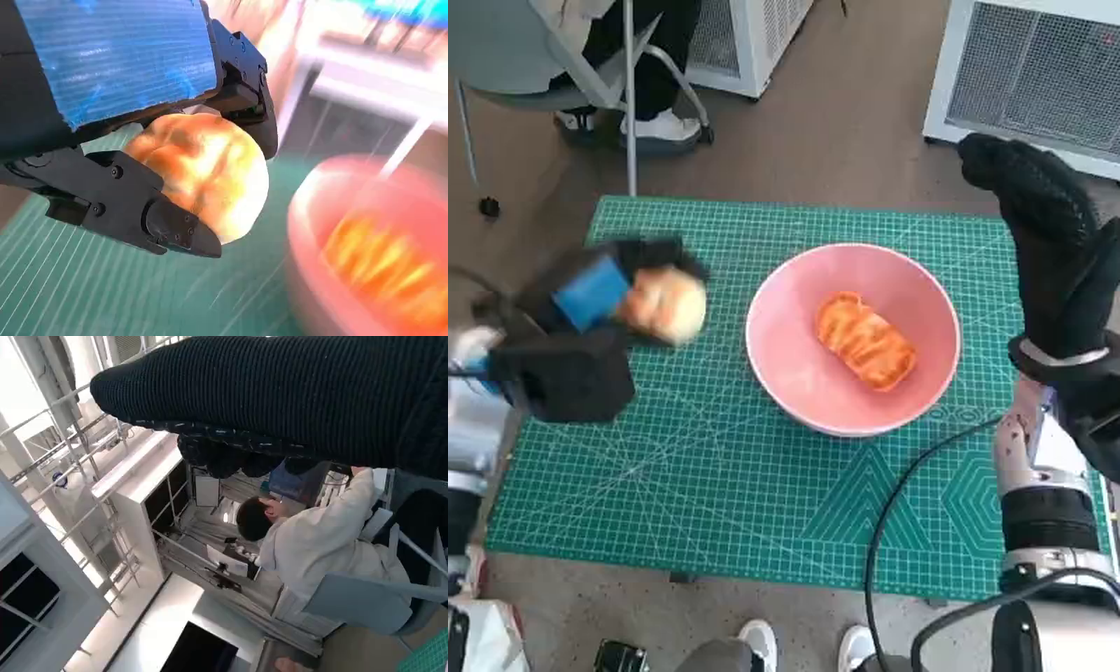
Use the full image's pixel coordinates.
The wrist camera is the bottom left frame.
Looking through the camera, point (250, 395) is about 6.7 centimeters away.
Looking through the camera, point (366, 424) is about 6.0 centimeters away.
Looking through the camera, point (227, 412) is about 7.1 centimeters away.
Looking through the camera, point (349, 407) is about 6.0 centimeters away.
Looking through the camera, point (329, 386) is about 6.1 centimeters away.
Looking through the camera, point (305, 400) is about 6.4 centimeters away.
